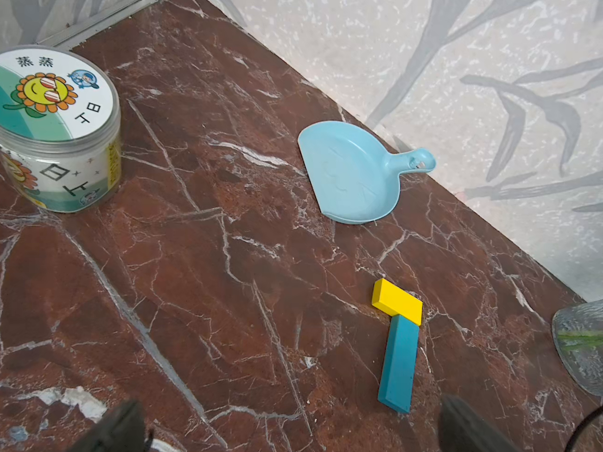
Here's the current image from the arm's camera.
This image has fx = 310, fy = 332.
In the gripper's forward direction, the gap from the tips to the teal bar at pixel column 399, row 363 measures 17 cm.
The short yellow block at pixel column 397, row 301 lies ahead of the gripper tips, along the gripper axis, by 23 cm.
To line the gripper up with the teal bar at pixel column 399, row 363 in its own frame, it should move 12 cm to the right and 17 cm down.
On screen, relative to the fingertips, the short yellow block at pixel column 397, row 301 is higher.
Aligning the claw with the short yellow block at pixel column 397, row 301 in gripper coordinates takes 13 cm to the right and 14 cm down.
